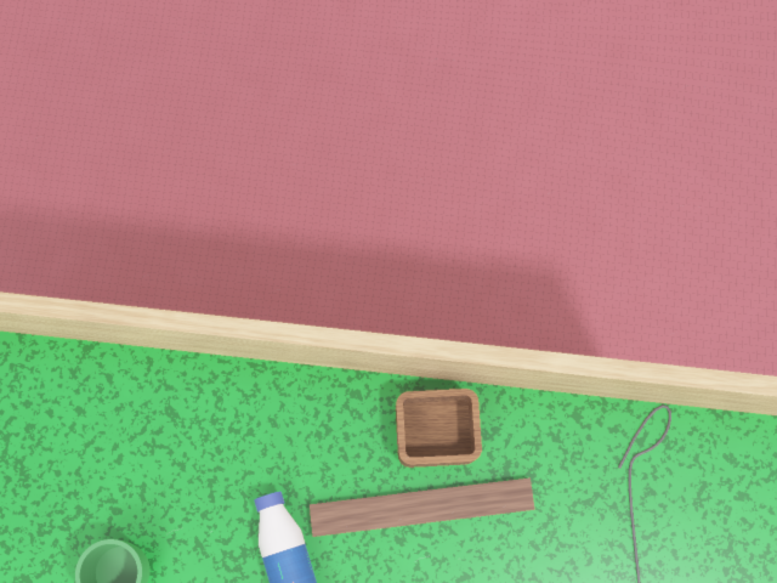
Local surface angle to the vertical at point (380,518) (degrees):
90 deg
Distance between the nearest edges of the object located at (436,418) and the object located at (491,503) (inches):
0.9 inches
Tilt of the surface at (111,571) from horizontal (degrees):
0 deg
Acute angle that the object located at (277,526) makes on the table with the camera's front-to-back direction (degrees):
21 deg
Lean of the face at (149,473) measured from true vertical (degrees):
90 deg
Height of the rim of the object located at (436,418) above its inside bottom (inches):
1.7 inches
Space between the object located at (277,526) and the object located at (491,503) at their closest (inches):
0.4 inches
